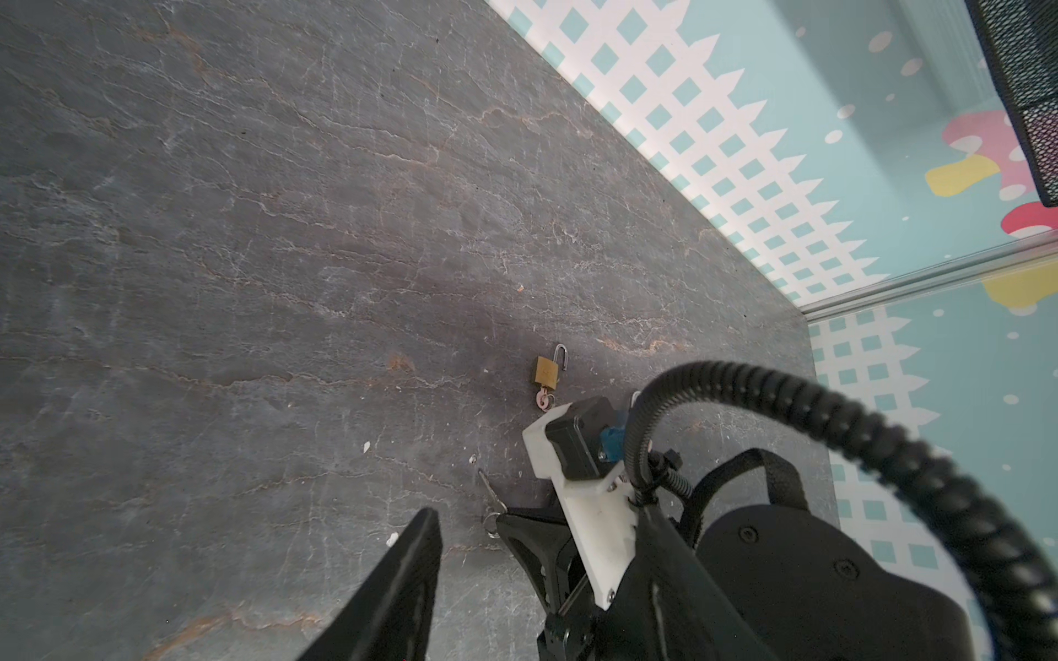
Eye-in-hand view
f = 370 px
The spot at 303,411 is 0.0 in above the tabletop.
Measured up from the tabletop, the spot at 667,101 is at 2.4 in.
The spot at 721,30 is 6.3 in above the tabletop.
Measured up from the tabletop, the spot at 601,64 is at 1.1 in.
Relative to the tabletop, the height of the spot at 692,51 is 4.8 in.
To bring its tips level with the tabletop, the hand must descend 7.7 in.
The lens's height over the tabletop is 11.2 in.
